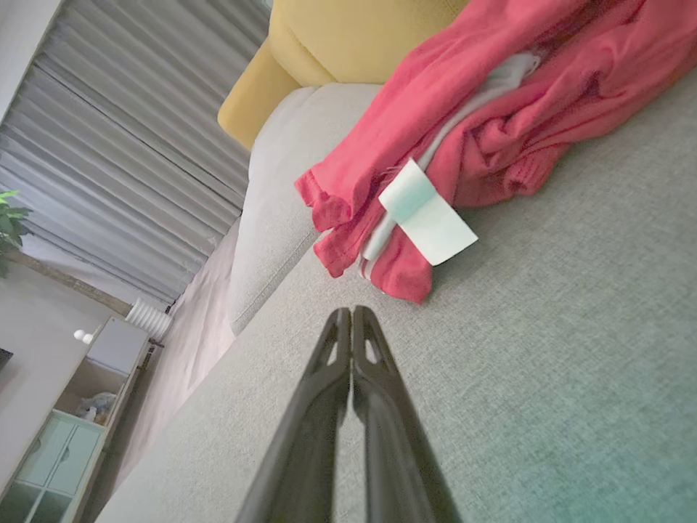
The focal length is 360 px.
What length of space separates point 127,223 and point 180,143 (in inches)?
38.83

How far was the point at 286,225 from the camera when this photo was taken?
64.3cm

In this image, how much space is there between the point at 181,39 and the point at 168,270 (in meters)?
2.183

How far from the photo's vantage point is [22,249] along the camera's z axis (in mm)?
2900

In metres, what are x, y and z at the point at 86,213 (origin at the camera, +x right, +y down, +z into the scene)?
(-2.573, -0.466, 3.494)

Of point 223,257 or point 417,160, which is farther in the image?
point 223,257

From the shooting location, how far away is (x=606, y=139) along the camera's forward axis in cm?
17.4

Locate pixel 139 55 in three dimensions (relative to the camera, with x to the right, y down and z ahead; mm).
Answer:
(-1774, -1742, 3102)

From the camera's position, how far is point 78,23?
293.5 centimetres

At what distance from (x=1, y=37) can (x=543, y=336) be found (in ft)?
14.203

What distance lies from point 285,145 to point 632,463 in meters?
1.110

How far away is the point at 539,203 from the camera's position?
0.182 metres

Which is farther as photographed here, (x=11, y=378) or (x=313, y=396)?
(x=11, y=378)

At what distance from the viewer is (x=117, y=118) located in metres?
3.245

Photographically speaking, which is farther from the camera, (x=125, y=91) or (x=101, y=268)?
(x=101, y=268)

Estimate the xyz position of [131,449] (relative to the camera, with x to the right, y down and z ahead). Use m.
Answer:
(-1.312, 1.129, 2.037)

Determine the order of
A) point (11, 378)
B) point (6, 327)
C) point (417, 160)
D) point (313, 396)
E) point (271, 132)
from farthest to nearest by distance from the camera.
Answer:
1. point (6, 327)
2. point (11, 378)
3. point (271, 132)
4. point (417, 160)
5. point (313, 396)

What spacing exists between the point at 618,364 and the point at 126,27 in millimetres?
3990

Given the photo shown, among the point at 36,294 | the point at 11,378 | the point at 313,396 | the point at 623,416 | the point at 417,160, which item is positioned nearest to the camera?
the point at 313,396

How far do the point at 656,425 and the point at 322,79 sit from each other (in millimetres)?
1766

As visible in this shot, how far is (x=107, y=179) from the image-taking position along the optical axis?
3.415 metres

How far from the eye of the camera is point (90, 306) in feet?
10.646

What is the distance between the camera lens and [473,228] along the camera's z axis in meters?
0.206
